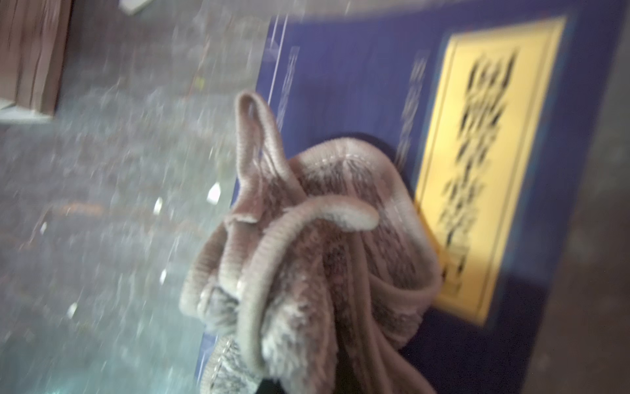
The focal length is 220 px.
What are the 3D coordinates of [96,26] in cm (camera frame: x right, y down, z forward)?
(-19.2, -14.0, 19.7)

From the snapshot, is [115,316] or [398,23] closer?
[398,23]

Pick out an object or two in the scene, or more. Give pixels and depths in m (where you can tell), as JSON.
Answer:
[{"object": "yellow title label", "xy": [491, 164], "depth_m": 0.073}, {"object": "bunched grey cloth", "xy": [306, 259]}]

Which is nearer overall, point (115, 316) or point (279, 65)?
point (279, 65)

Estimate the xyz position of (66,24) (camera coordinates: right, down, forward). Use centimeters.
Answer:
(-23.1, -15.0, 20.8)

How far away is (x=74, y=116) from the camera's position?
0.198 metres

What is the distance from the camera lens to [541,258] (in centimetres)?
6.7

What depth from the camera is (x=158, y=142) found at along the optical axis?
0.519 feet

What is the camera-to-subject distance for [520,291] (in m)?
0.069

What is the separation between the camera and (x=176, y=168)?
150 millimetres

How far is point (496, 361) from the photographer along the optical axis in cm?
7.1

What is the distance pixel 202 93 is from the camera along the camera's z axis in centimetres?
14.8

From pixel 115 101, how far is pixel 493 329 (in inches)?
10.53

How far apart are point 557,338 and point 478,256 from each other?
44mm

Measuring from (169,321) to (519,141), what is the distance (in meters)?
0.195

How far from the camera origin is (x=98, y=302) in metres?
0.166

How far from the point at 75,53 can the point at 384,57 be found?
283 millimetres

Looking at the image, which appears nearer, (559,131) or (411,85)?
(559,131)
